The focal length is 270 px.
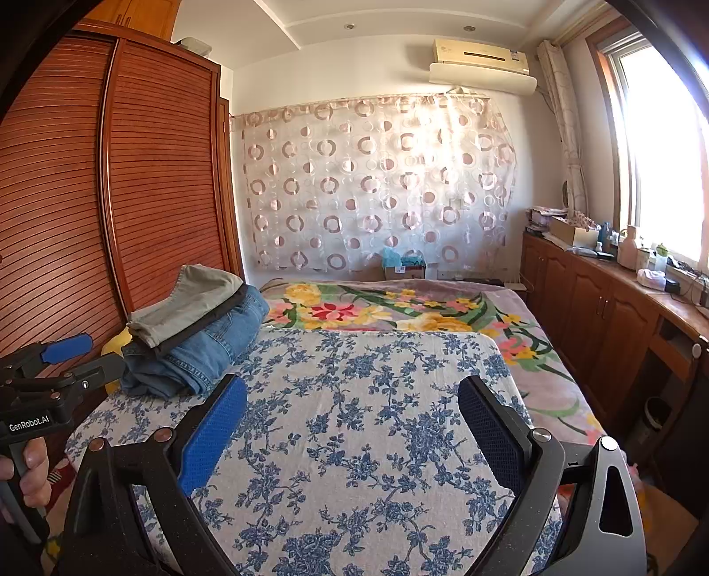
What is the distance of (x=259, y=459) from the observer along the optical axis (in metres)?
0.269

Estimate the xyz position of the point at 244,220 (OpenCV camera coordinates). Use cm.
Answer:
(-93.5, -77.5, 229.3)

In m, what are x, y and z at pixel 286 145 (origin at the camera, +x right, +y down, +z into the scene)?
(-0.510, -1.332, 1.986)

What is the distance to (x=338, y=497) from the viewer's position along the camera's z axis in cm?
22.3

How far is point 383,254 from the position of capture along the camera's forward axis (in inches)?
85.56

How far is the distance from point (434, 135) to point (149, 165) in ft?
6.192

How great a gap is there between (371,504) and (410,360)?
0.250m

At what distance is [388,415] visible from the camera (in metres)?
0.326

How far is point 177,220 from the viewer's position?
1.016 meters

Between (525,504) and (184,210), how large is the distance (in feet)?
4.479

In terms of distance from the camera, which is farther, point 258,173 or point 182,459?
point 258,173

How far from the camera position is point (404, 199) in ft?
6.574

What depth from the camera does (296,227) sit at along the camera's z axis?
2237 mm

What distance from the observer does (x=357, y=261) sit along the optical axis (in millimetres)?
2247

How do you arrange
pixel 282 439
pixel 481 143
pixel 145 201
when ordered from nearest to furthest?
pixel 282 439
pixel 145 201
pixel 481 143

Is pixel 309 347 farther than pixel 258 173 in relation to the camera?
No

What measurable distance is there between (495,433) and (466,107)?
235.9 centimetres

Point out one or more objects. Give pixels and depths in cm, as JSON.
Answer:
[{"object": "sheet", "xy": [355, 399], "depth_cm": 35.6}, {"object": "floral blanket", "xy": [399, 310], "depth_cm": 123.3}]
